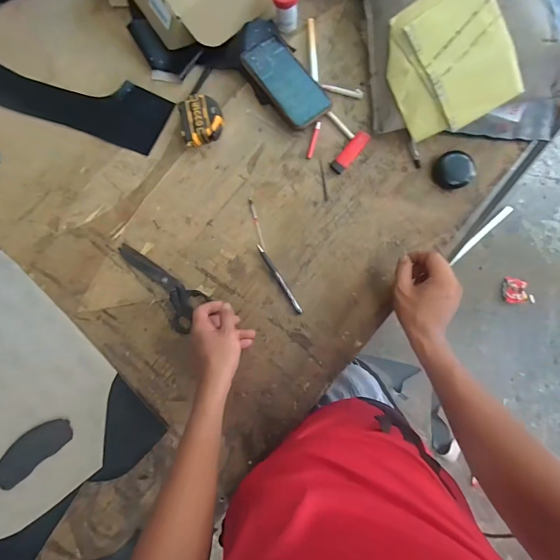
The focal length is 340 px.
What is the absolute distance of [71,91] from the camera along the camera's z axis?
24.89 inches

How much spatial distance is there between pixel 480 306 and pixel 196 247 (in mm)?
1276

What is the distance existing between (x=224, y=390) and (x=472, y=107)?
1.784 feet

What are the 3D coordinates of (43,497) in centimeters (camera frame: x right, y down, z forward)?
(-39.2, 36.0, 57.0)

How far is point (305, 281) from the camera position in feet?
1.857

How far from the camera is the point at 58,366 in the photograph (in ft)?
1.869

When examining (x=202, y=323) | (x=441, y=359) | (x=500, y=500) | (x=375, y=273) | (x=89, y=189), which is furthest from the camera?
(x=89, y=189)

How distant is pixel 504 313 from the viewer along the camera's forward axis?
1.376 metres

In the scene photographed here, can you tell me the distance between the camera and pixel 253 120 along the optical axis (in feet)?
1.967

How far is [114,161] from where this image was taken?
2.026ft

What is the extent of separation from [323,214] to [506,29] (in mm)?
355

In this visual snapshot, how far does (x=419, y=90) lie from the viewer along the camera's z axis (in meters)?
0.516

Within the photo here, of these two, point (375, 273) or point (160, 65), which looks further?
point (160, 65)

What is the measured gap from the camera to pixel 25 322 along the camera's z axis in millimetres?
587

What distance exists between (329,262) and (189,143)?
0.310m

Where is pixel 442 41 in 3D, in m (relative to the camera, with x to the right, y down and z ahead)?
(0.236, -0.347, 0.499)

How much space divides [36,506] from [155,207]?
1.761 ft

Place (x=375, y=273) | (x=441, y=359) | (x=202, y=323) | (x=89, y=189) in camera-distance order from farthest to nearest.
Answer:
(x=89, y=189) > (x=375, y=273) > (x=202, y=323) > (x=441, y=359)

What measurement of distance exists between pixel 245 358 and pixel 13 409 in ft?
1.298

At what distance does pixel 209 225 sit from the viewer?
0.588 m

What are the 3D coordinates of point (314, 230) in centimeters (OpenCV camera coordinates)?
(5.7, -8.2, 57.6)
